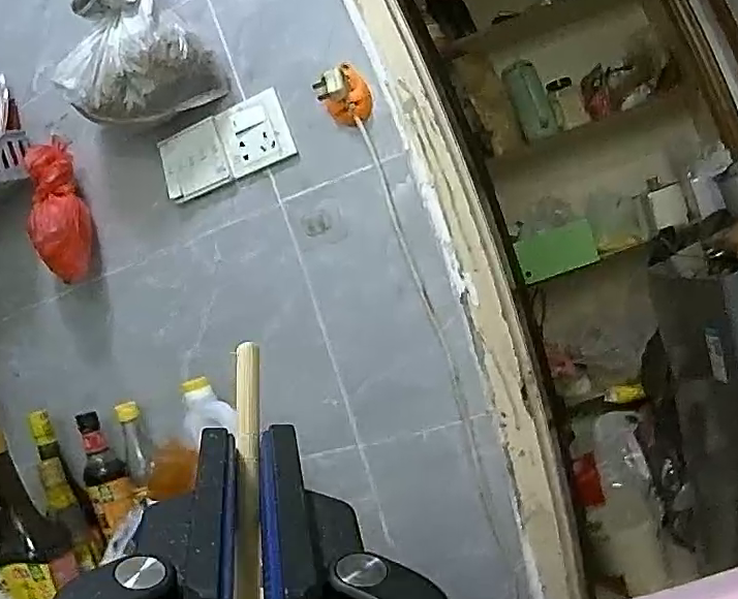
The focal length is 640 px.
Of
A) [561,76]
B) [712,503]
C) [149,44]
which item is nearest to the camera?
[149,44]

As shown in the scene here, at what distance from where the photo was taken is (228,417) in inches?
27.21

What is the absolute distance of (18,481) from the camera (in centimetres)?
66.9

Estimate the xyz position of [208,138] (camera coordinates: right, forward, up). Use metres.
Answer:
(-0.190, 0.732, 0.195)

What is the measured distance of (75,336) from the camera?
2.709ft

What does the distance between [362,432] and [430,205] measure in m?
0.269

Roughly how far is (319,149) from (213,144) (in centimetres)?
13.3

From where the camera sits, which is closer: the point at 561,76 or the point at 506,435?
the point at 506,435

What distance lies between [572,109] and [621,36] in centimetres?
32.8

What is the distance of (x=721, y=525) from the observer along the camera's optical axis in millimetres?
1216

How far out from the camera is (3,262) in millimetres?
852

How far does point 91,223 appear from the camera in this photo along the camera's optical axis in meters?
0.775

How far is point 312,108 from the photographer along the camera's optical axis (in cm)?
70.5

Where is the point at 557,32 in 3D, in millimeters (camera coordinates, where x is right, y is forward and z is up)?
(649, 1888, 849)

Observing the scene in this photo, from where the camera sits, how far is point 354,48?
27.06 inches

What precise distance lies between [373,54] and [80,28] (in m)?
0.433

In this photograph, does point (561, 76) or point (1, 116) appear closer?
point (1, 116)

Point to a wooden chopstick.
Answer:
(246, 517)
